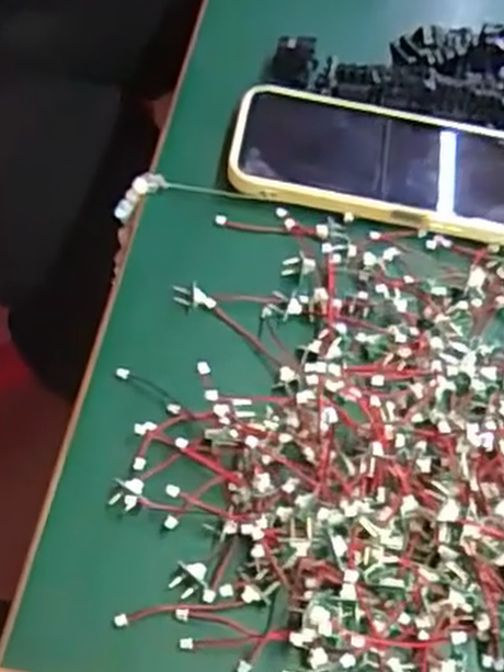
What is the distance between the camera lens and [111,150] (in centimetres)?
67.1

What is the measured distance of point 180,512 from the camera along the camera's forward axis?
13.94 inches

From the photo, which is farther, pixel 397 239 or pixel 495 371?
pixel 397 239

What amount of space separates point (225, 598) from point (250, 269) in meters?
0.177

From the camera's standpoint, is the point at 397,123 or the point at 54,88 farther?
the point at 54,88

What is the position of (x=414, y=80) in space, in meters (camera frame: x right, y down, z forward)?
(0.090, -0.141, 0.531)

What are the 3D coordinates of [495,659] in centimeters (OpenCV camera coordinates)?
(9.8, 13.0, 34.2)

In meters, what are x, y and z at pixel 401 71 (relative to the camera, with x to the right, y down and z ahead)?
(0.083, -0.146, 0.533)

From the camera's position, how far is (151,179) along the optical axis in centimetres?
47.6

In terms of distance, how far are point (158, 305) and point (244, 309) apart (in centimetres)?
4.3

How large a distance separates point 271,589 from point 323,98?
11.77 inches

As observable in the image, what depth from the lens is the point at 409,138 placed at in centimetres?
51.9

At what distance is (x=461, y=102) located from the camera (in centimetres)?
53.0

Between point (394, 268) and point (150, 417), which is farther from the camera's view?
point (394, 268)

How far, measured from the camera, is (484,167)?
1.692 ft

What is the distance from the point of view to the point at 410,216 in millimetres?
483

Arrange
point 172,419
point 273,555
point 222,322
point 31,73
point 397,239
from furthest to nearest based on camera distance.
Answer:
point 31,73
point 397,239
point 222,322
point 172,419
point 273,555

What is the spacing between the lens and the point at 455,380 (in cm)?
42.1

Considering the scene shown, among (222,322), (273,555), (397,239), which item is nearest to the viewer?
(273,555)

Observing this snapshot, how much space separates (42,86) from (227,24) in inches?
5.65

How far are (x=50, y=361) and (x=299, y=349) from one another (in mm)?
366

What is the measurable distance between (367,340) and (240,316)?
0.063 m

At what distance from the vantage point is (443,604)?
34.6 cm
